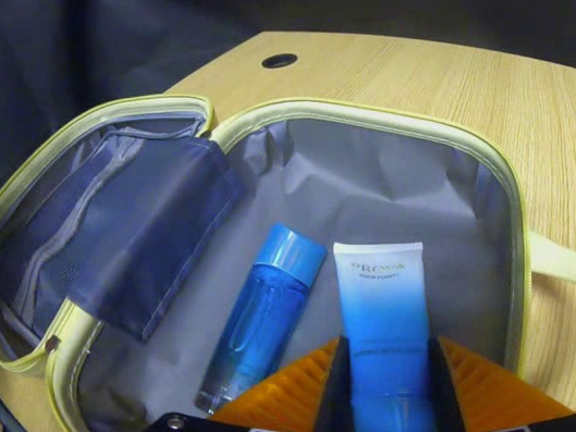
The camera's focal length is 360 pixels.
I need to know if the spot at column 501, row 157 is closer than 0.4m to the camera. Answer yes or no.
yes
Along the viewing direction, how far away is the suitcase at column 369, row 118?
Around 0.226m.
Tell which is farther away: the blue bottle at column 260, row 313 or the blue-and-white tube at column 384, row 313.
My answer is the blue bottle.
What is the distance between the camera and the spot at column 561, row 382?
About 0.141m from the camera.
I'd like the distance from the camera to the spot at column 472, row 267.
Approximately 0.200m.
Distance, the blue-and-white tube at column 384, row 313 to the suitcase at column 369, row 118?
Best guess: 0.155m.
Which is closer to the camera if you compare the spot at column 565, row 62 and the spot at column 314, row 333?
It looks like the spot at column 314, row 333 is nearer.
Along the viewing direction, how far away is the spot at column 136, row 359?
Maybe 0.202m.
